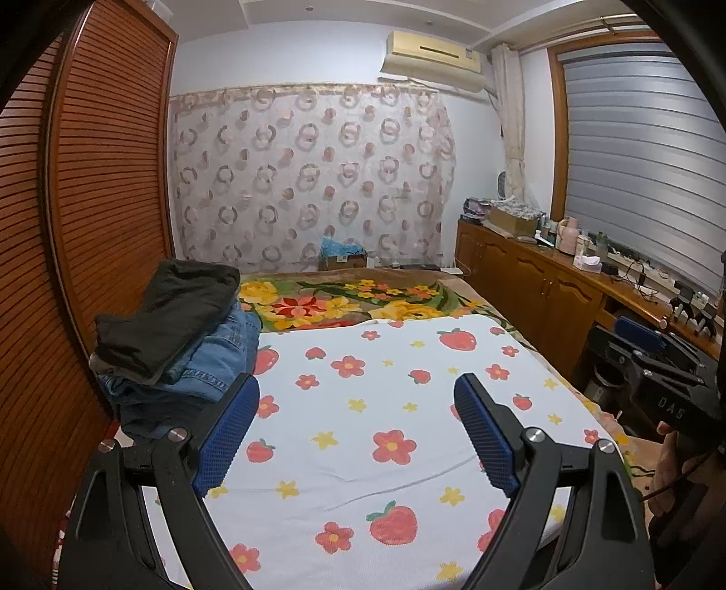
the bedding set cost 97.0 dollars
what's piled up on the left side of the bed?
a stack of folded clothes
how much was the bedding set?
the bedding set cost 97.0 dollars.
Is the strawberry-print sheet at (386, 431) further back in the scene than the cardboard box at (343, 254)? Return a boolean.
false
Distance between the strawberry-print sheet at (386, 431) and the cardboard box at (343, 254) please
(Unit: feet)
approximately 5.9 feet
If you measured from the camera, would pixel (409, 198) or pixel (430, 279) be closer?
pixel (430, 279)
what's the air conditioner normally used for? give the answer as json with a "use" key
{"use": "cooling the air in a room"}
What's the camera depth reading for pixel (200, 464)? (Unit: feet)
approximately 0.2 feet
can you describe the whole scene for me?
it's a bedroom seen from behind a pair of black gripper fingers, with a bed in the middle covered by a white sheet with fruit and flowers on it. there's a tall slatted wooden wardrobe on the left and a long wooden cabinet with lots of stuff on top along the right, under a window with blinds. a patterned curtain hangs on the back wall.
